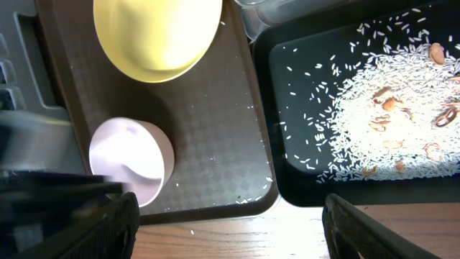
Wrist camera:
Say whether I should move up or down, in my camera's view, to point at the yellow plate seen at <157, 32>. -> Direction: up.
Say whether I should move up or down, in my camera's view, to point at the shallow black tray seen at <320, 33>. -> Direction: up.
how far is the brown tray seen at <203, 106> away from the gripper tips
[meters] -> roughly 0.220 metres
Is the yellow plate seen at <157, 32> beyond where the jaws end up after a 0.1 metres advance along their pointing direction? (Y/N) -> Y
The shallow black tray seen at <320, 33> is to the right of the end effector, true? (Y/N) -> Y
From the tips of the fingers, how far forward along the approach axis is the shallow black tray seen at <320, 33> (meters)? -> Looks like 0.195 metres.
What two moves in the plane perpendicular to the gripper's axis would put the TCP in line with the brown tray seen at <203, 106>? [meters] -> Move the gripper 0.033 metres left and 0.029 metres down.
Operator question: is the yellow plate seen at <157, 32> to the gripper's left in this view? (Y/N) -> Y
